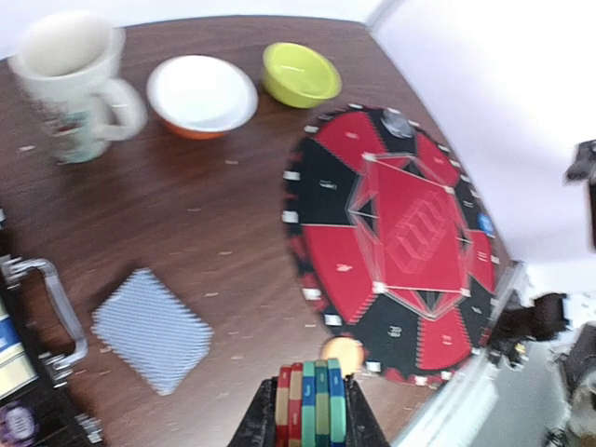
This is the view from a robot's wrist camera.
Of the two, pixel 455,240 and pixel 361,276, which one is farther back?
pixel 455,240

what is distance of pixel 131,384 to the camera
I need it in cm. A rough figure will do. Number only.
24

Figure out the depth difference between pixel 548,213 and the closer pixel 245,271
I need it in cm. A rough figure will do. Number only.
24

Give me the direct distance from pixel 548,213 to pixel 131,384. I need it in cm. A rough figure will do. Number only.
81

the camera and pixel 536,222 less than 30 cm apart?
no

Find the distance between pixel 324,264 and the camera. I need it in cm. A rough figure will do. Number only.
38

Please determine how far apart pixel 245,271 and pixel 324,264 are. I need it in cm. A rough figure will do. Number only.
10

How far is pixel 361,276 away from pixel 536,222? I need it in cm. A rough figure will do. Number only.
51

